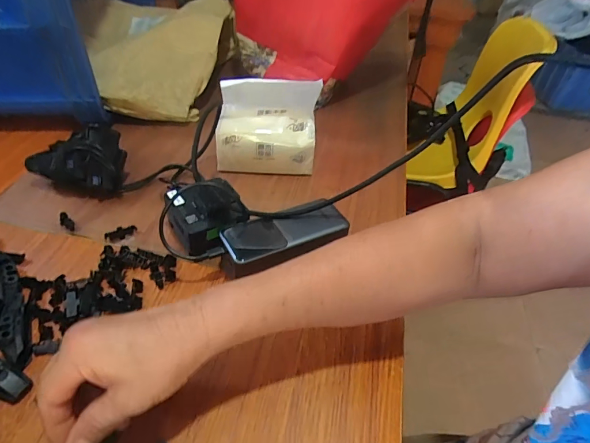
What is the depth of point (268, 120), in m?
0.49
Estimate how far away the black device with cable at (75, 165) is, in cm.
49.0
